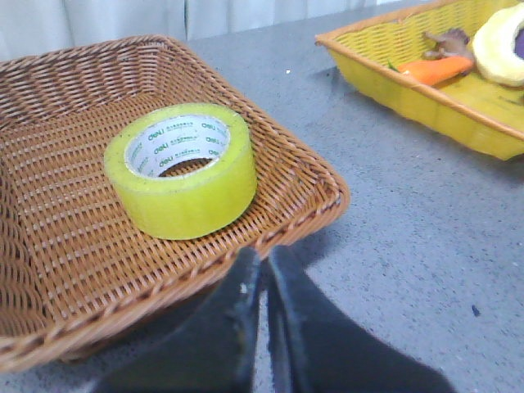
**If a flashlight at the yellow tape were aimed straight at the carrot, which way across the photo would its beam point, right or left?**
right

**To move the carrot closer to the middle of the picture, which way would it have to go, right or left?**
left

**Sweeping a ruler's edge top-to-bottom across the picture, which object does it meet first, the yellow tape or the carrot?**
the carrot

